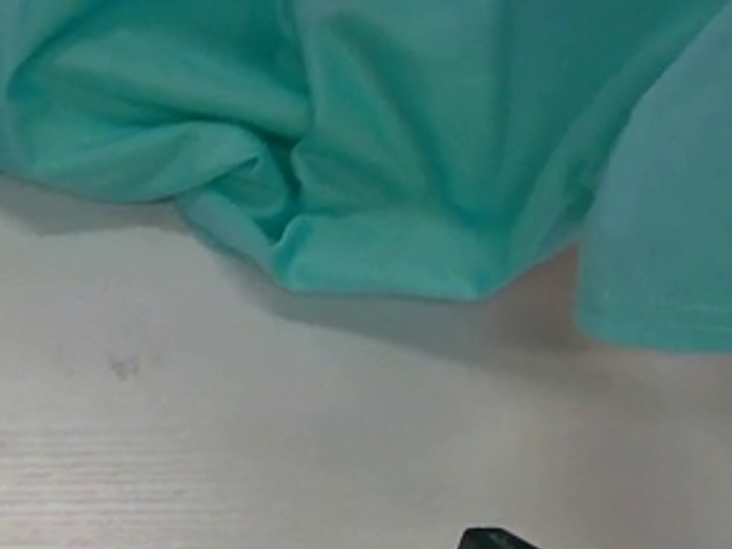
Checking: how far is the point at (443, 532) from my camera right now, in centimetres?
About 42.2 cm
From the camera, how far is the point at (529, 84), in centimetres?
About 40.5 cm
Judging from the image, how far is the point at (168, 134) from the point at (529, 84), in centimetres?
About 14.9 cm
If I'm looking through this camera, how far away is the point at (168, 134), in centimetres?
About 44.5 cm
